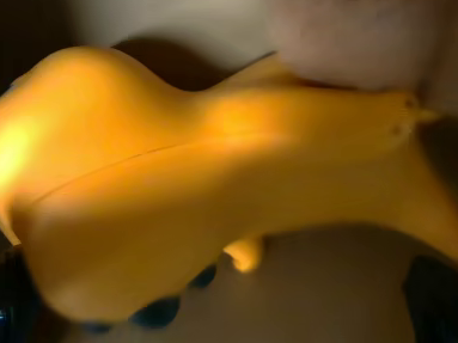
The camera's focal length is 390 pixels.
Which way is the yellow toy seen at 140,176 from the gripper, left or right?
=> Left!
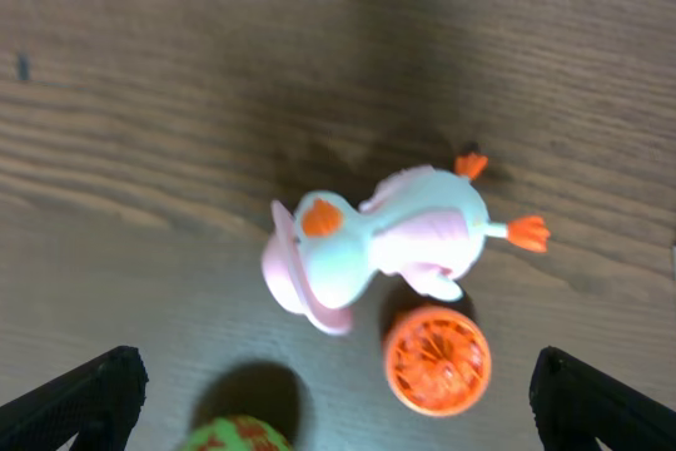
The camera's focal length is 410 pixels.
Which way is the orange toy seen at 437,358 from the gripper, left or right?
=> Right!
